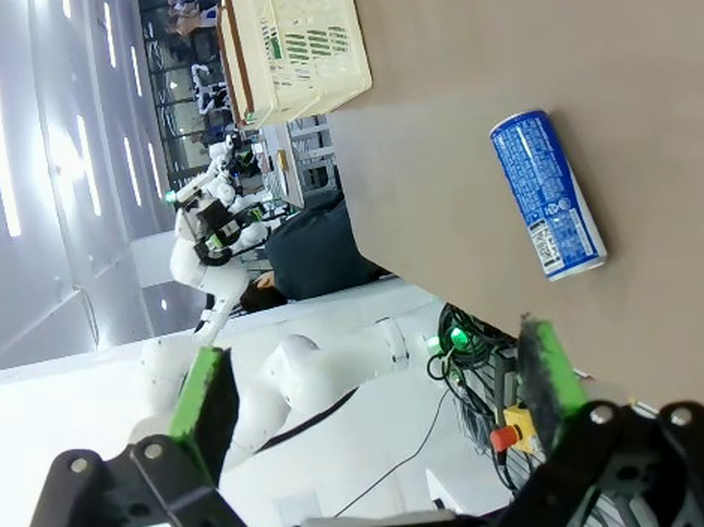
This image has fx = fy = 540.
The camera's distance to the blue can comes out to 39.9 centimeters.
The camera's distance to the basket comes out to 81.2 centimeters.
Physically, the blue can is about 13.1 centimeters in length.
